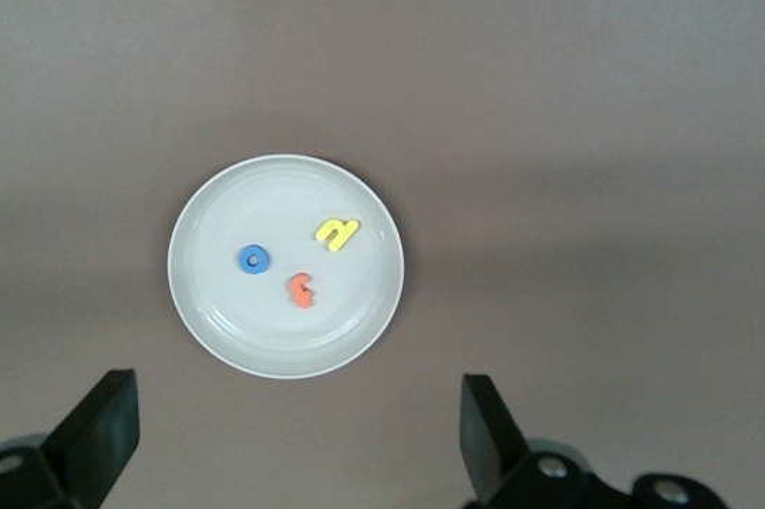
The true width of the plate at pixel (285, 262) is 198 millimeters.
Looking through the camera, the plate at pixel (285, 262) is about 482 millimeters away.
